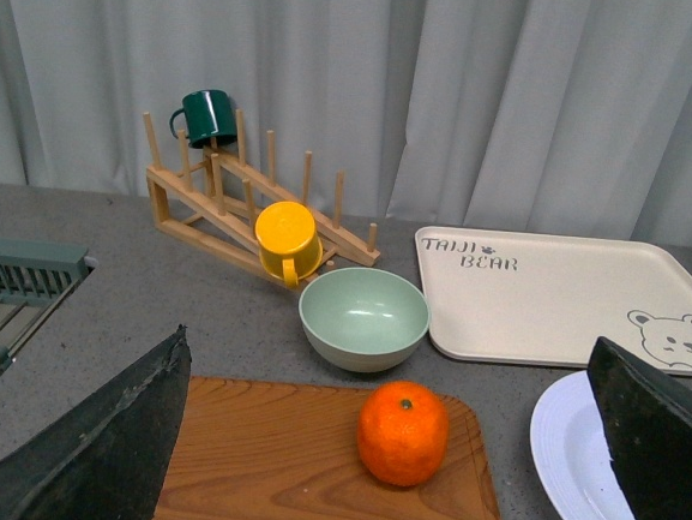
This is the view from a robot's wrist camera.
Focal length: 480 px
Which is closer to where the photo was taken from, the point at (458, 6) or the point at (143, 97)?
The point at (458, 6).
Can you tell me which is farther away, the point at (34, 175) or the point at (482, 396)?
The point at (34, 175).
Tell me which of the point at (482, 35) and the point at (374, 465) is more distant from the lens.
The point at (482, 35).
Depth of the point at (130, 306) from the viewer? Round it.
About 56 cm.
how far apart the point at (458, 6) and the point at (130, 306)
Round it.
About 54 cm.
